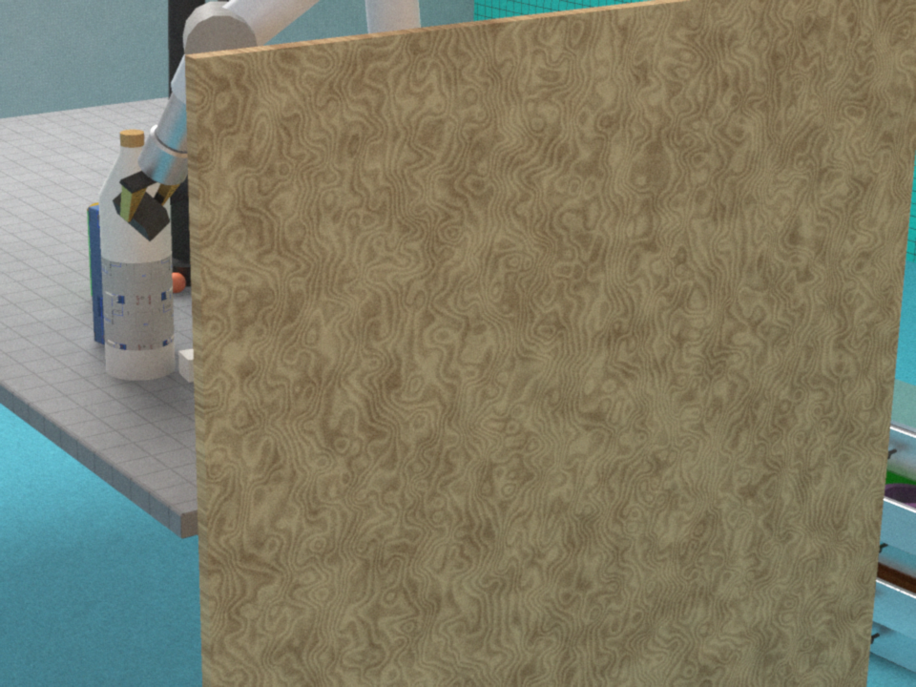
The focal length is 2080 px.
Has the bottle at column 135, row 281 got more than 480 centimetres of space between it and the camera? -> No.
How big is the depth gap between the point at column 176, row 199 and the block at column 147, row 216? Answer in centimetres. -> Roughly 62 centimetres.
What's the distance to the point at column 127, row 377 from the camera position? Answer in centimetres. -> Roughly 264 centimetres.
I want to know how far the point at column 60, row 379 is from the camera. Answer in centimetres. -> Roughly 263 centimetres.
